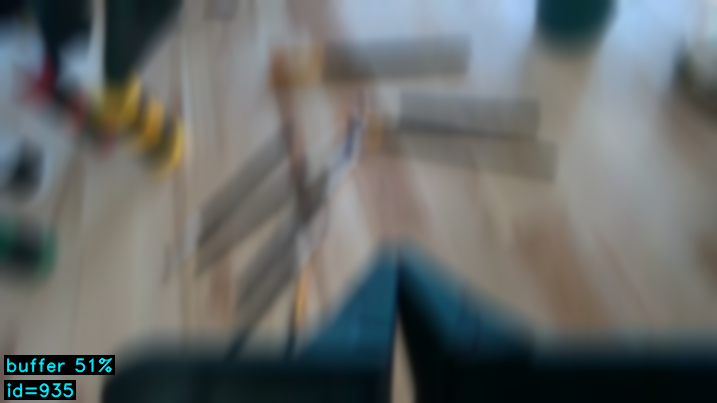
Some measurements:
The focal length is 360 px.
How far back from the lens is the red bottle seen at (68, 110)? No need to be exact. The red bottle seen at (68, 110) has a depth from the camera of 30 cm.
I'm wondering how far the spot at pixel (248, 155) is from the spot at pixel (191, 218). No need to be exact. The 3D distance between the spot at pixel (191, 218) and the spot at pixel (248, 155) comes to 7 cm.
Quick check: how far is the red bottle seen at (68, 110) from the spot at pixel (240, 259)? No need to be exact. The estimated distance from the spot at pixel (240, 259) to the red bottle seen at (68, 110) is 20 cm.
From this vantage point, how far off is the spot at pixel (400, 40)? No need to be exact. The distance from the camera to the spot at pixel (400, 40) is 33 cm.
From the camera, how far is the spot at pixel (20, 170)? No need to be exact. The spot at pixel (20, 170) lies at roughly 30 cm from the camera.
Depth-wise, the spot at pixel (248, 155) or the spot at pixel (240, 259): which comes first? From the camera's viewpoint, the closer of the spot at pixel (248, 155) and the spot at pixel (240, 259) is the spot at pixel (240, 259).
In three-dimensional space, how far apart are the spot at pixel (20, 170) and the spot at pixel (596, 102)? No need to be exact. A straight line from the spot at pixel (20, 170) to the spot at pixel (596, 102) would be 47 cm long.
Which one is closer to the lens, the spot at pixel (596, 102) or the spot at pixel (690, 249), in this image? Looking at the spot at pixel (596, 102) and the spot at pixel (690, 249), what sits nearer the lens is the spot at pixel (690, 249).
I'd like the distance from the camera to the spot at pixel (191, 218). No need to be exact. The spot at pixel (191, 218) sits 28 cm from the camera.
